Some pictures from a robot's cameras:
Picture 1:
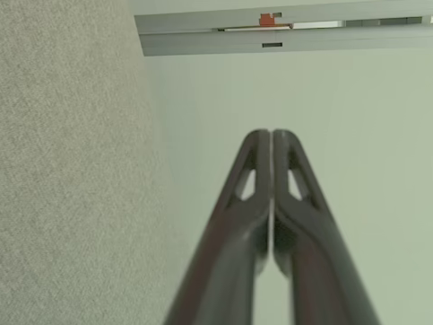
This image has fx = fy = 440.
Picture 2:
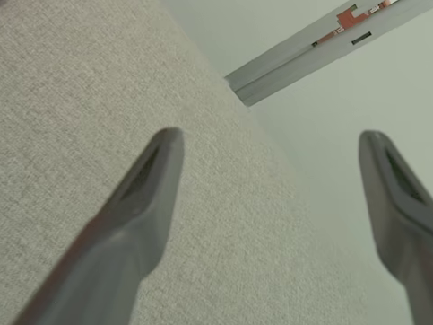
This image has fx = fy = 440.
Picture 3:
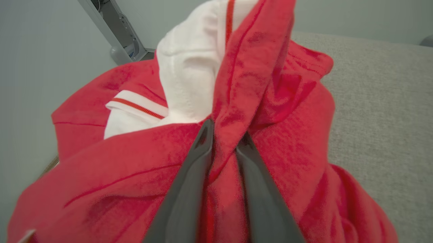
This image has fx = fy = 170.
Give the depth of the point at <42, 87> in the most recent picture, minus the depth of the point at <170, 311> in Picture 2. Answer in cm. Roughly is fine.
8 centimetres.
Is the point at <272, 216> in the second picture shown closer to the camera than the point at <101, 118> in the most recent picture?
Nope.
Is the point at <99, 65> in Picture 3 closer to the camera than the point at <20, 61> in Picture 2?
Nope.
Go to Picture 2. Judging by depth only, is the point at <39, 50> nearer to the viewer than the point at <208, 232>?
Yep.
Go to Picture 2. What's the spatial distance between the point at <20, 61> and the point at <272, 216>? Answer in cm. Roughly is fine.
Approx. 25 centimetres.
